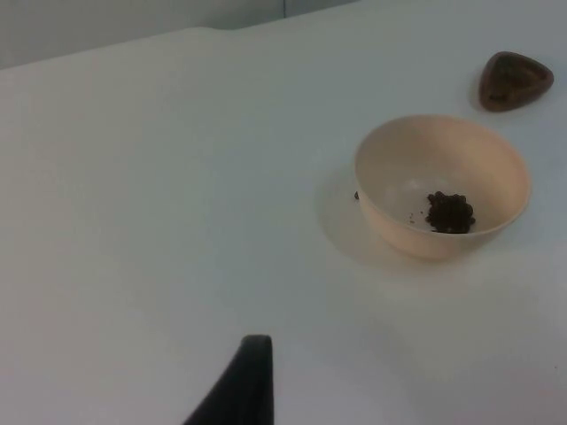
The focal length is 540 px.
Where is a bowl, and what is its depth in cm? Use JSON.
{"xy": [414, 157], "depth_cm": 52.5}
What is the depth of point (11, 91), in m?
0.64
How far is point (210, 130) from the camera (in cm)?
59.9
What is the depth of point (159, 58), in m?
0.69
